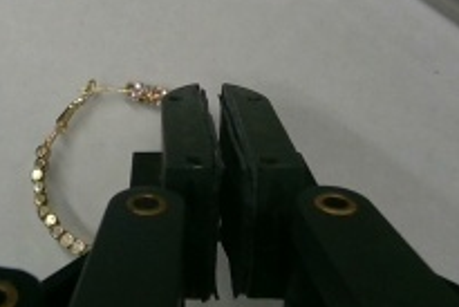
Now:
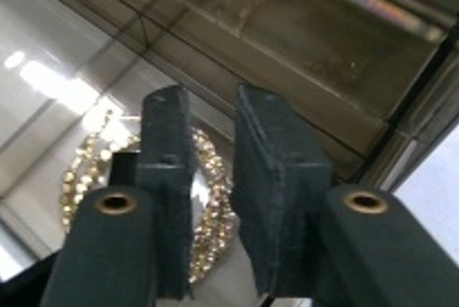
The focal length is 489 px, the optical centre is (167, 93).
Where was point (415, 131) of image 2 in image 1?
out of view
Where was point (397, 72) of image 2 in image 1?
out of view
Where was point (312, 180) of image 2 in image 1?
on the gripper
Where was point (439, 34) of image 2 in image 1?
out of view
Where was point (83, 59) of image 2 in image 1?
out of view
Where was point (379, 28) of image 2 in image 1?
out of view
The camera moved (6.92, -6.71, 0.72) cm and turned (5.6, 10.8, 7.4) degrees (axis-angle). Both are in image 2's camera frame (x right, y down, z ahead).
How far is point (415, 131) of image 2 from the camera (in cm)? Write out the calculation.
Match in image 1: out of view, so can't triangulate
Depth by eye ≈ 9.2 cm
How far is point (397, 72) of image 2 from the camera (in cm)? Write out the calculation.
Match in image 1: out of view, so can't triangulate
Depth by eye ≈ 8.6 cm
